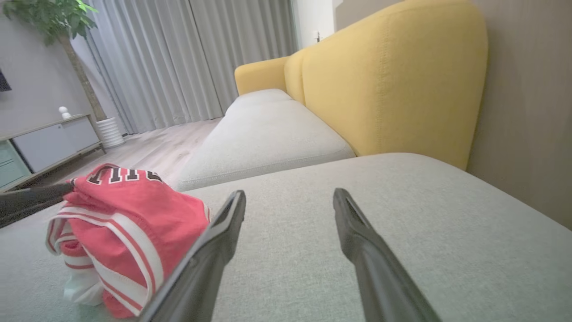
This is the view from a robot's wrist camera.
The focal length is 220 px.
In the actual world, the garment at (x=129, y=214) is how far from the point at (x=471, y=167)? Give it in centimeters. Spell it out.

eighty-two centimetres

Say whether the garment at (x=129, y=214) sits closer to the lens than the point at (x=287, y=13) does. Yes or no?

yes

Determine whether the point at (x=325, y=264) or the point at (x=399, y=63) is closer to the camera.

the point at (x=325, y=264)

